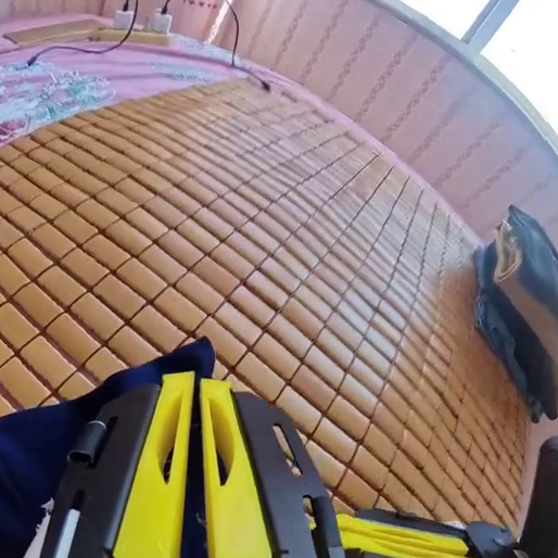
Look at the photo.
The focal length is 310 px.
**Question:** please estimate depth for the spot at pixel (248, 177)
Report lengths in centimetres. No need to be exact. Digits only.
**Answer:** 37

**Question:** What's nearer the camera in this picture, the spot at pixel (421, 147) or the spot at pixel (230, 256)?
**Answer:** spot at pixel (230, 256)

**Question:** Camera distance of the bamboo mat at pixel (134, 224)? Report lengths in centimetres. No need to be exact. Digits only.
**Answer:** 25

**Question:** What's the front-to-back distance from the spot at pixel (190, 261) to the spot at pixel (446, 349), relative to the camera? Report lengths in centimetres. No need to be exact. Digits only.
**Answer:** 11

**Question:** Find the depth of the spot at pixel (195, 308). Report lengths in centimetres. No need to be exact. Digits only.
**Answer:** 23

